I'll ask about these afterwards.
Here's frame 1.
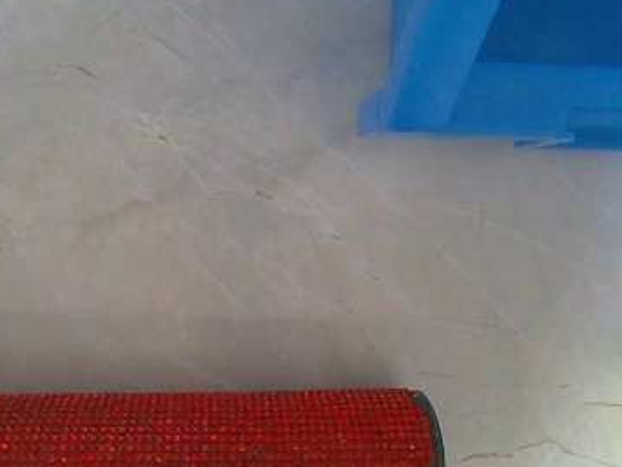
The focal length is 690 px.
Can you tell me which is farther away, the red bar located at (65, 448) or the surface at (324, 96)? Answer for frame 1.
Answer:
the surface at (324, 96)
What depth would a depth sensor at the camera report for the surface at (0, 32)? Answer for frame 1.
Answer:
18.4 centimetres
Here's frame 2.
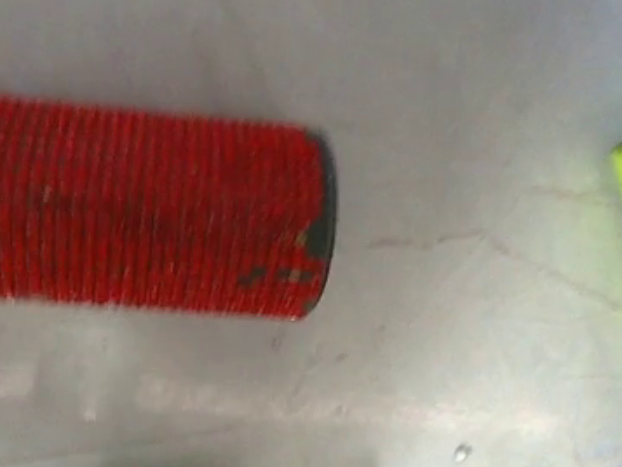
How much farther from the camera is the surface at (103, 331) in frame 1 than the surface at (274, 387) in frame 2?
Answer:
2.6 centimetres
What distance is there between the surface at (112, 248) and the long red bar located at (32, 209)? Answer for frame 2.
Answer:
1.4 centimetres
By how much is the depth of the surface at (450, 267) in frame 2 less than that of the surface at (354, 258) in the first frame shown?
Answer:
3.2 centimetres
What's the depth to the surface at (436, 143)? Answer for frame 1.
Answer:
19.9 centimetres
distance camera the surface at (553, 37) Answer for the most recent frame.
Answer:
15.6 centimetres
